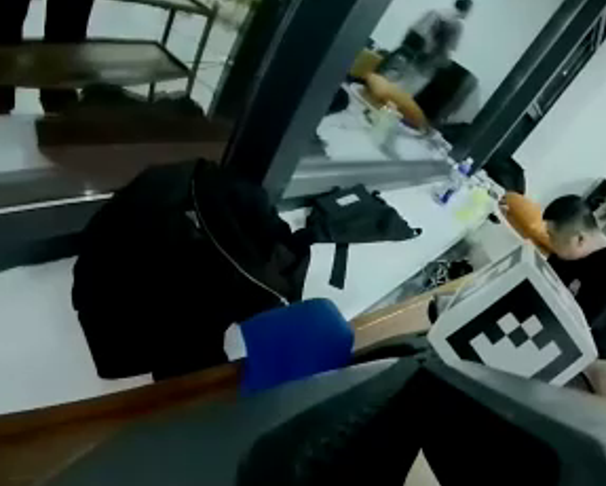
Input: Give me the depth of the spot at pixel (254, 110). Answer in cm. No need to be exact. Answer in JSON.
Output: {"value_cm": 62}
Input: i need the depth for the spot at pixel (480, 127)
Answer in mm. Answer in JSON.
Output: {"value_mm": 1693}
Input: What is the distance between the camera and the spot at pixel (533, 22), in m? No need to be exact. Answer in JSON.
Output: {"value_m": 1.21}
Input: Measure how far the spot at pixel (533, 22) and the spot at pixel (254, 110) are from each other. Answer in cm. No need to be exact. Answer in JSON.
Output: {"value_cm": 175}
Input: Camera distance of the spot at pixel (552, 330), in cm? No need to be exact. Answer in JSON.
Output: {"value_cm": 12}
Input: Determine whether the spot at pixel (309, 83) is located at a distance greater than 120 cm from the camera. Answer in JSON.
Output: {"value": false}
